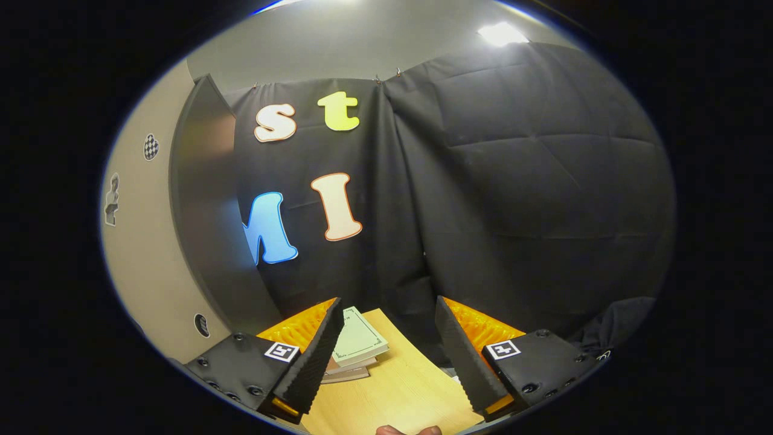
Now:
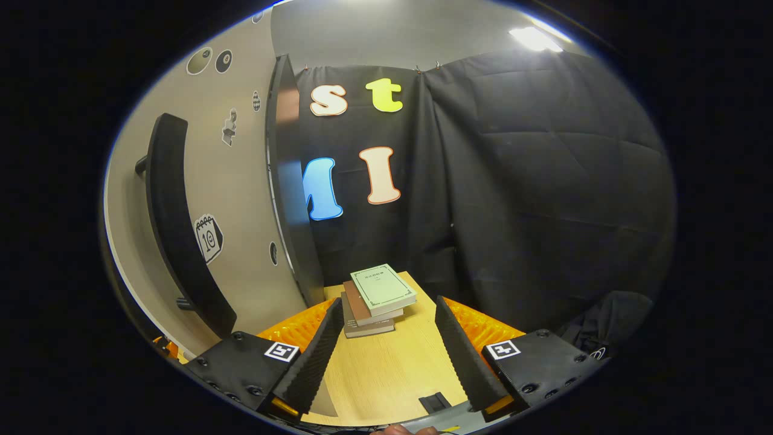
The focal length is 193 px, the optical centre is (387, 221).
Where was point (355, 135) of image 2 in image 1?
[306, 161]
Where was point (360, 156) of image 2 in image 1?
[313, 187]
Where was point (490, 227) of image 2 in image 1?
[468, 256]
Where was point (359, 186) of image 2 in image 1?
[314, 222]
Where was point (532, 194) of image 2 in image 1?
[516, 214]
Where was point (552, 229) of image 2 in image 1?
[542, 251]
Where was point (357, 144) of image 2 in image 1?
[309, 172]
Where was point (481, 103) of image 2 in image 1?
[446, 111]
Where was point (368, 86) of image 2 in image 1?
[320, 102]
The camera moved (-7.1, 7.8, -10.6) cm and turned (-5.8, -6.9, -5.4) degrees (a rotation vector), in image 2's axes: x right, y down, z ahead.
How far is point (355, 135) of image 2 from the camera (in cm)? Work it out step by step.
Match in image 1: (306, 161)
Lens distortion: too large to triangulate
Estimated depth ≈ 83.7 cm
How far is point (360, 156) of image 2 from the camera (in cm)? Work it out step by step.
Match in image 1: (313, 187)
Lens distortion: too large to triangulate
Estimated depth ≈ 86.3 cm
